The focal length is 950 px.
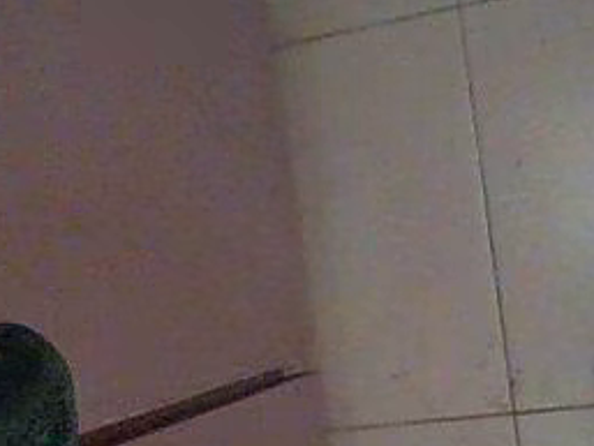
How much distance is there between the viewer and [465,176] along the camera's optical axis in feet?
2.276

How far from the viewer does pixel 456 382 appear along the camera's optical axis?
69.0 cm

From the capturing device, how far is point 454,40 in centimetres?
70.0

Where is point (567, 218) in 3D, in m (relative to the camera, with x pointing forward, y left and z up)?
(0.669, -0.195, 0.002)

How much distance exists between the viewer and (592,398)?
0.658 metres

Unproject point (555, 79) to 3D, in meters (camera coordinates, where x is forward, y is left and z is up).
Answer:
(0.675, -0.186, 0.102)

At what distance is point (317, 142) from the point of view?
2.399 feet

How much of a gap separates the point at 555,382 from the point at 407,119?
0.739 feet

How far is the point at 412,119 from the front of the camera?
708 millimetres

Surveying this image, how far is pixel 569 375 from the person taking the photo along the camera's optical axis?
0.664 m

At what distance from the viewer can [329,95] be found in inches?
28.76

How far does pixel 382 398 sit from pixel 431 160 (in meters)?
0.185

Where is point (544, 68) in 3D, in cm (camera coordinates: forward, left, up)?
(67.8, -17.8, 11.0)

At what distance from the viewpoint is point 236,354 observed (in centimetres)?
54.7

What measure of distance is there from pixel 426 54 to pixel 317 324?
0.221 m
